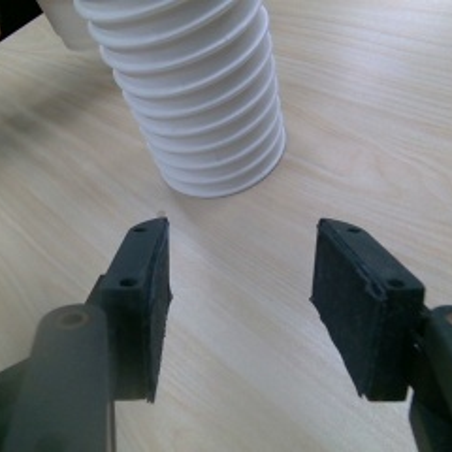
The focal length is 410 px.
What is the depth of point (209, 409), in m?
0.179
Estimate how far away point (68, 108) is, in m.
0.367
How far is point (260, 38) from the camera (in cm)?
19.9
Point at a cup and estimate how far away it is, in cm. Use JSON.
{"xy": [185, 49], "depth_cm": 18.0}
